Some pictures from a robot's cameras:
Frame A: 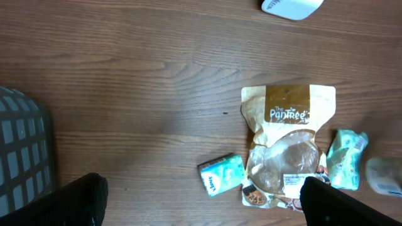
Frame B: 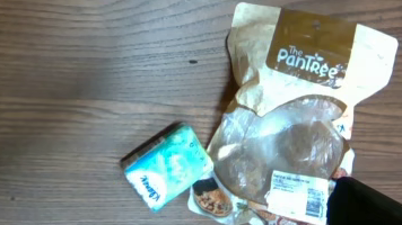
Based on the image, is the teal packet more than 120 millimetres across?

nope

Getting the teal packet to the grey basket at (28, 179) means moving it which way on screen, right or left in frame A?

left

